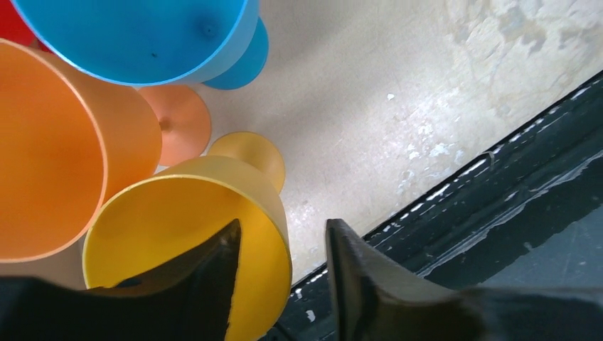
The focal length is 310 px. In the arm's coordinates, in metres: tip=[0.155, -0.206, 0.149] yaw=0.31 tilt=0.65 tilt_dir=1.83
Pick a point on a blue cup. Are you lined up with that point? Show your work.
Blue cup: at (141, 42)
Going straight down, the gripper lands at: (290, 224)
Offset right in the image ~ -0.076 m
Offset up in the image ~ 0.087 m
Image right, in the arm's axes = (cos(yaw), sin(yaw)) = (cos(0.31), sin(0.31)) = (0.952, 0.305)
Image up, in the arm's axes = (-sin(yaw), cos(yaw)) = (-0.305, 0.952)
Move = offset right * image right + offset up * image up = -0.076 * (0.952, 0.305) + 0.087 * (-0.305, 0.952) = (-0.099, 0.060) m
Goal = tip + move = (0.155, -0.206) + (-0.099, 0.060) = (0.056, -0.146) m
Distance to move = sqrt((-0.099)**2 + 0.060**2) = 0.116 m
Lined up (within 0.02 m)? 0.116 >= 0.02, so no
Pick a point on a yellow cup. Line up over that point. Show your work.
Yellow cup: at (168, 212)
Going straight down, the gripper lands at: (290, 224)
Offset right in the image ~ -0.066 m
Offset up in the image ~ -0.001 m
Image right, in the arm's axes = (cos(yaw), sin(yaw)) = (cos(0.31), sin(0.31)) = (0.952, 0.305)
Image up, in the arm's axes = (-sin(yaw), cos(yaw)) = (-0.305, 0.952)
Move = offset right * image right + offset up * image up = -0.066 * (0.952, 0.305) + (-0.001) * (-0.305, 0.952) = (-0.063, -0.021) m
Goal = tip + move = (0.155, -0.206) + (-0.063, -0.021) = (0.092, -0.227) m
Distance to move = sqrt((-0.063)**2 + (-0.021)**2) = 0.066 m
Lined up to begin with (within 0.02 m)? 0.066 >= 0.02, so no
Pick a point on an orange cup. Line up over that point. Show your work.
Orange cup: at (80, 141)
Going straight down, the gripper lands at: (290, 224)
Offset right in the image ~ -0.124 m
Offset up in the image ~ 0.036 m
Image right, in the arm's axes = (cos(yaw), sin(yaw)) = (cos(0.31), sin(0.31)) = (0.952, 0.305)
Image up, in the arm's axes = (-sin(yaw), cos(yaw)) = (-0.305, 0.952)
Move = offset right * image right + offset up * image up = -0.124 * (0.952, 0.305) + 0.036 * (-0.305, 0.952) = (-0.129, -0.004) m
Goal = tip + move = (0.155, -0.206) + (-0.129, -0.004) = (0.026, -0.210) m
Distance to move = sqrt((-0.129)**2 + (-0.004)**2) = 0.129 m
Lined up to begin with (within 0.02 m)? 0.129 >= 0.02, so no
